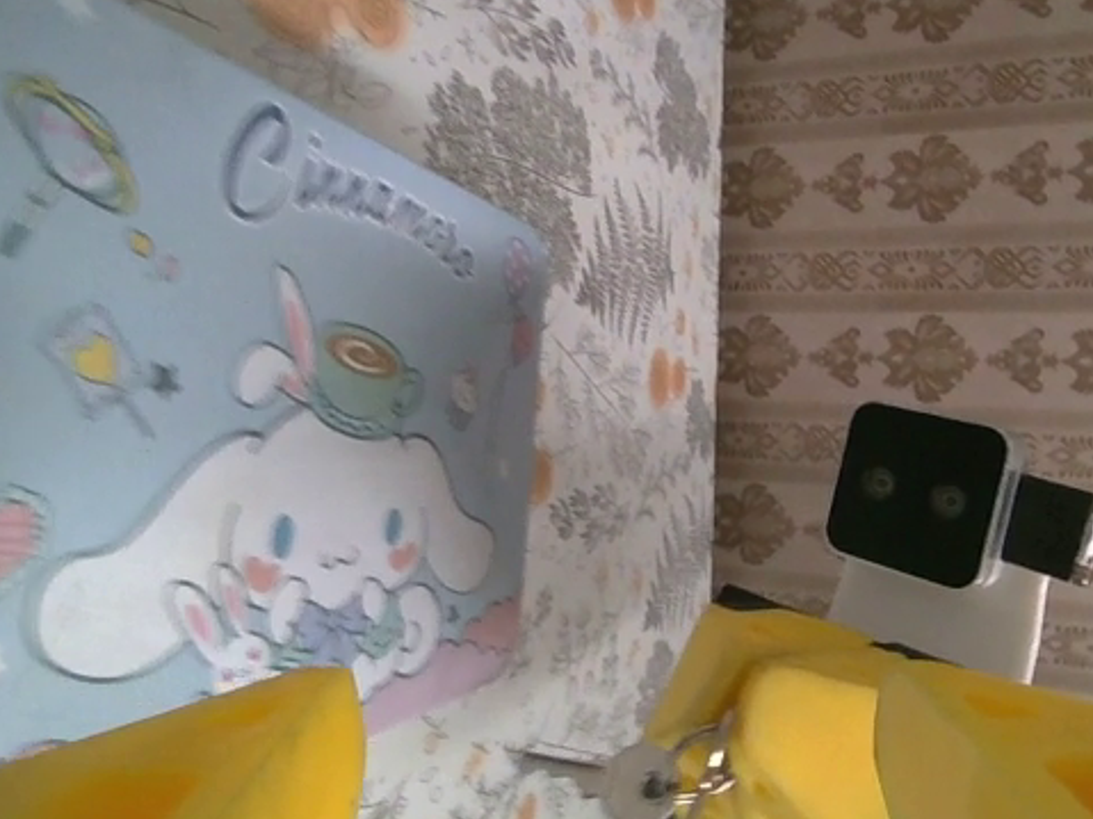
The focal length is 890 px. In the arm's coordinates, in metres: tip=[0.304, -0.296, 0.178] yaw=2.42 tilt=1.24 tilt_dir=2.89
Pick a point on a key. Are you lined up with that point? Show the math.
Key: at (630, 788)
Going straight down, the gripper lands at: (60, 625)
Error right in the image ≈ 0.058 m
Error up in the image ≈ -0.038 m
Image right, in the arm's axes = (cos(yaw), sin(yaw)) = (cos(2.42), sin(2.42)) = (-0.751, 0.661)
Image up, in the arm's axes = (-sin(yaw), cos(yaw)) = (-0.661, -0.751)
Move = error right * image right + error up * image up = 0.058 * (-0.751, 0.661) + (-0.038) * (-0.661, -0.751) = (-0.018, 0.067) m
Goal = tip + move = (0.304, -0.296) + (-0.018, 0.067) = (0.286, -0.229) m
Distance to move = sqrt((-0.018)^2 + 0.067^2) = 0.069 m
Lined up (within 0.02 m)? 0.069 >= 0.02, so no
